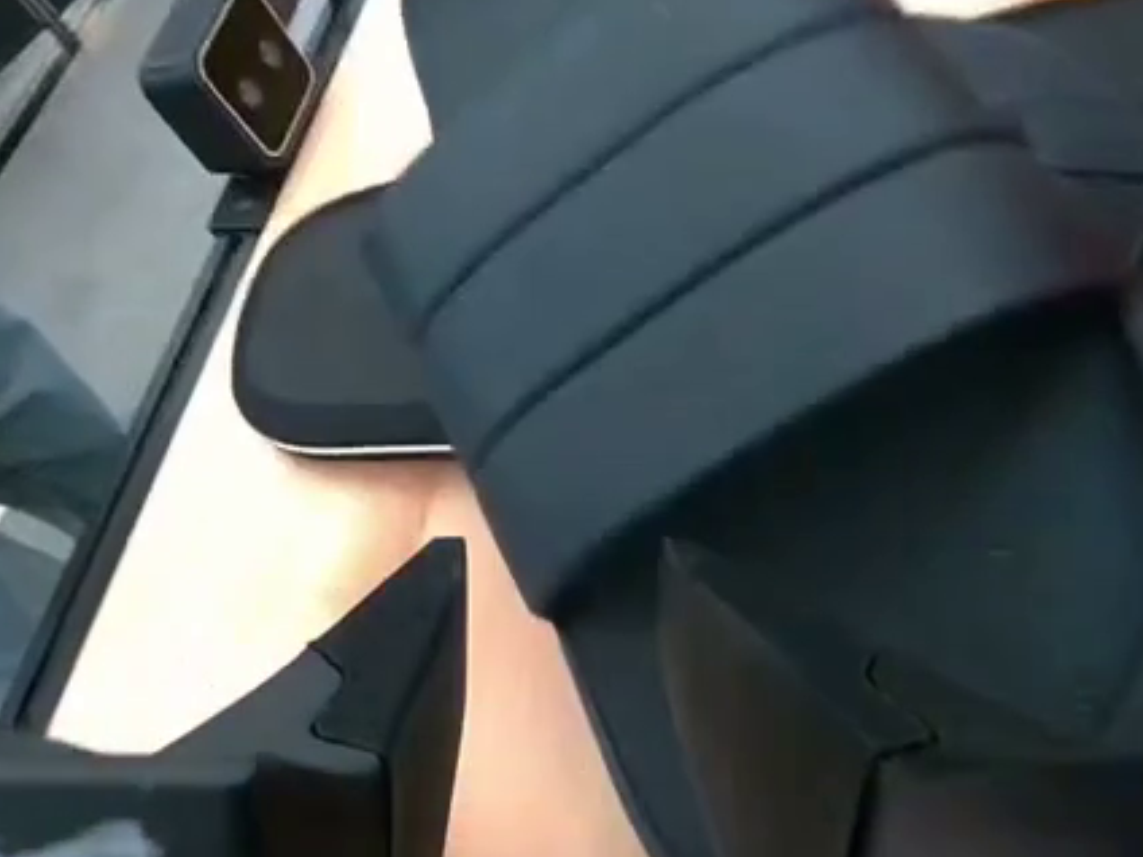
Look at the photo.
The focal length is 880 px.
[request] In image coordinates, must the black wide-strap slide at (823, 367) move up or down to reach the wide strap at (731, 211)?
[reply] Up.
[request] left or right: which way must the black wide-strap slide at (823, 367) shift to be centred horizontally in the frame?
[reply] Left.
[request] Is the wide strap at (731, 211) thinner than 140 millimeters across? True or false?
[reply] True.
